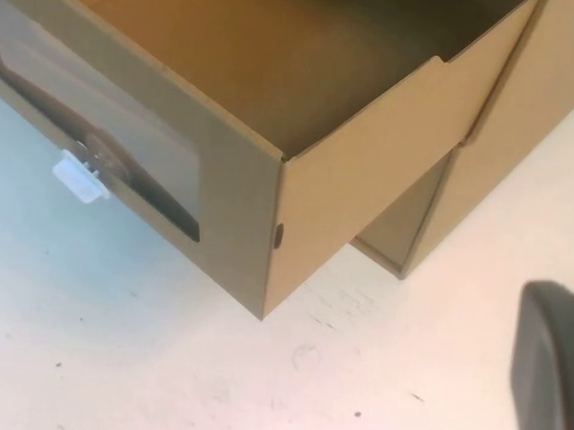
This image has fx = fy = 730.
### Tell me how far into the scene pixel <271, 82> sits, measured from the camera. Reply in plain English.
0.493 meters from the camera.

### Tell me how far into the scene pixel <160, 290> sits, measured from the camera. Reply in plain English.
0.541 meters from the camera.

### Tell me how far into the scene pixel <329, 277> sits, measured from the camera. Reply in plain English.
0.577 meters from the camera.

